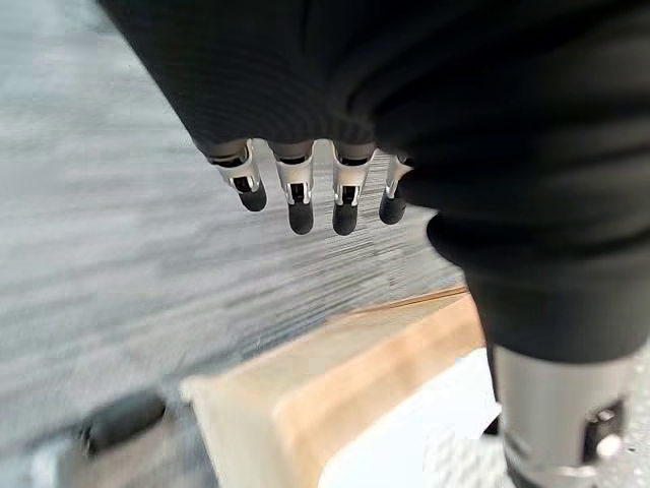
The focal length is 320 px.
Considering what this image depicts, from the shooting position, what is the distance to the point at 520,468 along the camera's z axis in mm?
86

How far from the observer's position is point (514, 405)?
7.7cm

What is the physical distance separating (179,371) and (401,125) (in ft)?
1.866

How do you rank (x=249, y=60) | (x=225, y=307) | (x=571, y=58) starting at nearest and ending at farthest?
(x=571, y=58)
(x=249, y=60)
(x=225, y=307)

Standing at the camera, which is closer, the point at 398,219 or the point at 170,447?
the point at 398,219

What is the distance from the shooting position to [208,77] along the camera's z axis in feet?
0.226

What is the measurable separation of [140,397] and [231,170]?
48.8cm

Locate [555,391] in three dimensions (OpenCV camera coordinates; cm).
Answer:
(4.8, 2.8, 6.8)

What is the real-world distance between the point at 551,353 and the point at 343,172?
0.116 m

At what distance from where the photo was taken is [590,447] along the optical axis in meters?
0.072

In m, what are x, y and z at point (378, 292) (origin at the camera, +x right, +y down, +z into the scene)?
(0.119, 0.078, 0.825)

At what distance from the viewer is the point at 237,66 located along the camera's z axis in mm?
64

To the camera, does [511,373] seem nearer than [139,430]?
Yes

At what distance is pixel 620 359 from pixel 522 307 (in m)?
0.020

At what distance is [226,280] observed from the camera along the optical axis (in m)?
0.592

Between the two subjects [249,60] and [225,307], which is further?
[225,307]

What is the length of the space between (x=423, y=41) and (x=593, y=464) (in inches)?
3.79

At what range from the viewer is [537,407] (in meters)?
0.073

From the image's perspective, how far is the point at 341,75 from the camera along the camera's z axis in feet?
0.192

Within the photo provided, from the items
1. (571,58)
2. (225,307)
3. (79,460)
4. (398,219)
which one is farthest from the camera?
(225,307)

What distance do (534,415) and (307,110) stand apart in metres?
0.089

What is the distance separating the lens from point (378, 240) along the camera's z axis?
0.858 metres

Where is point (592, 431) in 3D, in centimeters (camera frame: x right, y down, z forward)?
(5.7, 3.7, 7.0)
